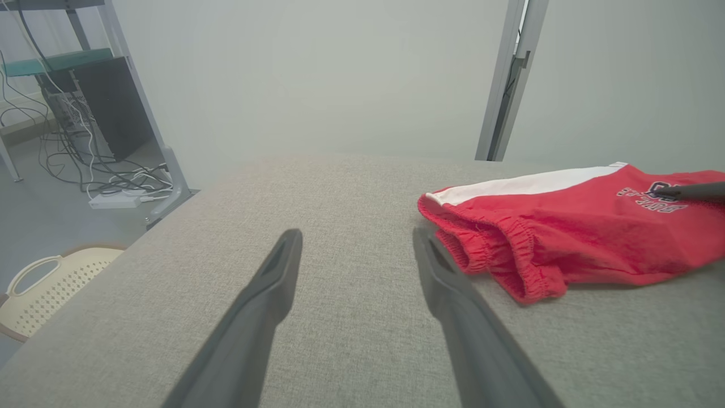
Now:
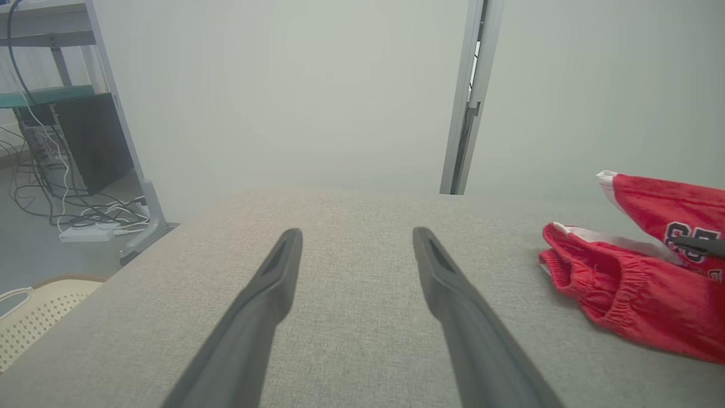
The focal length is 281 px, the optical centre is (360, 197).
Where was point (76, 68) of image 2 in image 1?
[94, 30]
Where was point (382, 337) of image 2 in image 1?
[417, 339]
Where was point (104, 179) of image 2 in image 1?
[129, 146]
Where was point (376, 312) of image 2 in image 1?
[410, 307]
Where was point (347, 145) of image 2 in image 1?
[371, 107]
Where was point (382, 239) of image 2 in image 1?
[414, 216]
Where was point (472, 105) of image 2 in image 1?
[520, 55]
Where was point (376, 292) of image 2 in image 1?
[409, 281]
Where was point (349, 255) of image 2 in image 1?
[376, 235]
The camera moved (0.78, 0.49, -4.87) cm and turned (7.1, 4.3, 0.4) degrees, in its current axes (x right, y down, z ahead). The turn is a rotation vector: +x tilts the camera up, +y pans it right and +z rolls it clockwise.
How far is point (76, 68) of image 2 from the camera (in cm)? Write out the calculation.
Same point in image 1: (94, 30)
Lens distortion: too large to triangulate
Estimated depth ≈ 155.5 cm
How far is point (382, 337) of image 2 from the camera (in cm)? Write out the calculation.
Same point in image 1: (417, 339)
Lens distortion: small
Corrected for the turn = (417, 339) rotated by (-7.1, -4.3, -0.4) degrees = (400, 383)
Disparity in y = 383 - 337 = 46 px
Pixels from centre = 383 - 197 = 186 px
Depth = (focal length · move down - pixels from centre · move ahead) / disparity = (281 · 0.49 - 186 · (-4.87)) / 46 = (137.69 - (-905.82)) / 46 = 1043.51 / 46 = 22.7 cm
